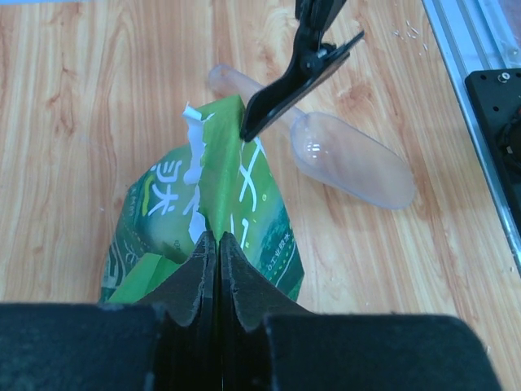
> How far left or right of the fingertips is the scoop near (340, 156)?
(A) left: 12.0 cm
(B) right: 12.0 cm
(B)
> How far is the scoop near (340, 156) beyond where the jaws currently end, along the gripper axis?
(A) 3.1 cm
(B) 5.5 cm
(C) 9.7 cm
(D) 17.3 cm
(D)
